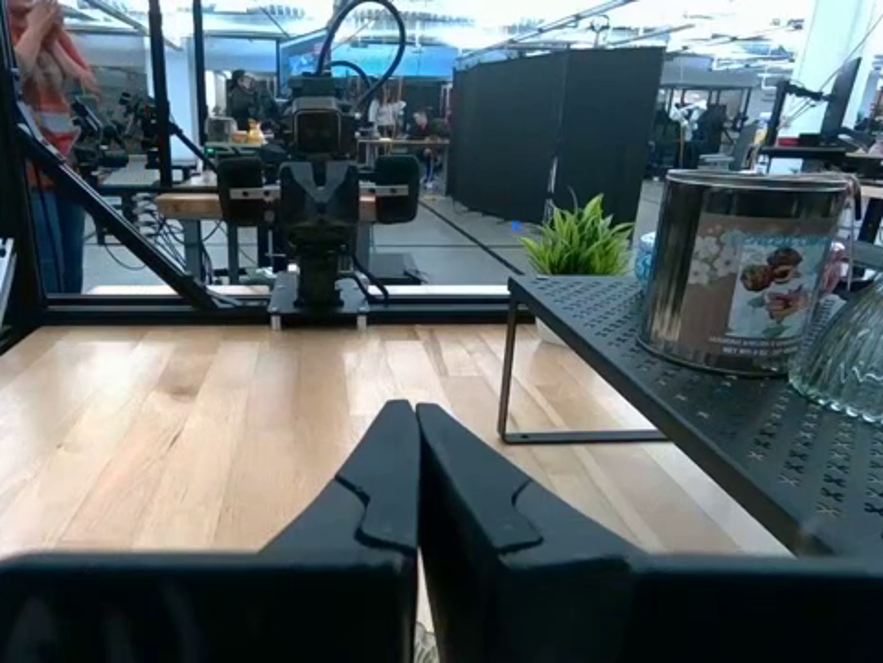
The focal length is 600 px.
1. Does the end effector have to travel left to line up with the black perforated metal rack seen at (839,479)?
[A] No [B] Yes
A
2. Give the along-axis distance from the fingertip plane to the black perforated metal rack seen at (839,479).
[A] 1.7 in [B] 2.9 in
B
